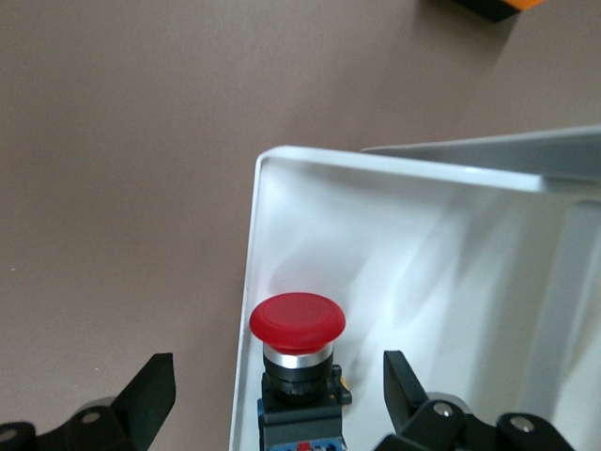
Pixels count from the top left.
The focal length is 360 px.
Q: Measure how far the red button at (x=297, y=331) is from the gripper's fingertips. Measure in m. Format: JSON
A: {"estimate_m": 0.035}
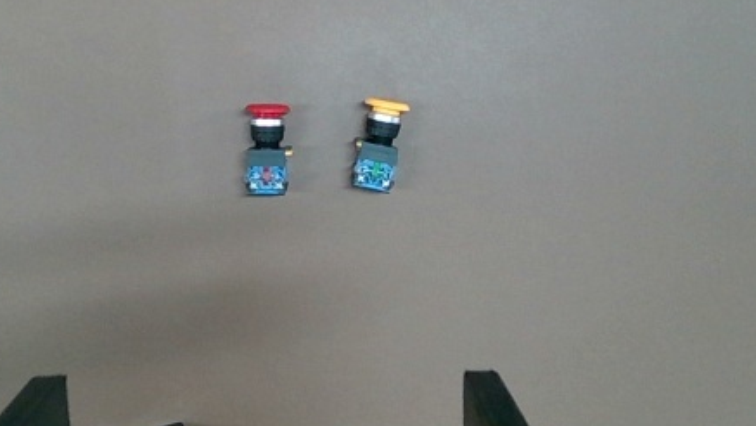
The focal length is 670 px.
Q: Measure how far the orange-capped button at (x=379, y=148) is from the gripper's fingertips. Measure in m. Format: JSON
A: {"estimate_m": 0.417}
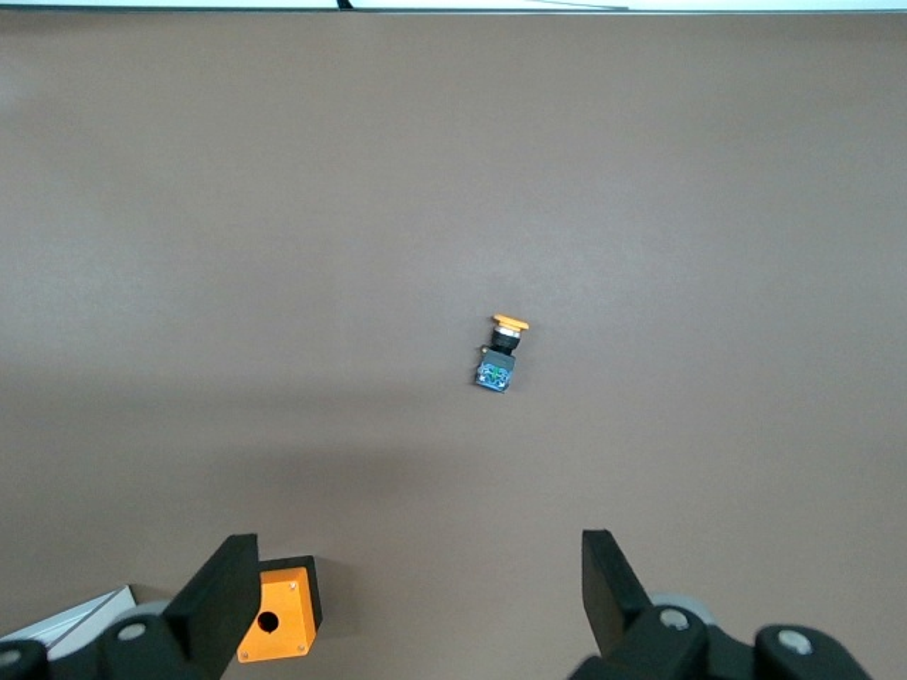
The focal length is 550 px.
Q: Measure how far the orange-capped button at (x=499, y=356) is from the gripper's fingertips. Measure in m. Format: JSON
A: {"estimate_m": 0.417}
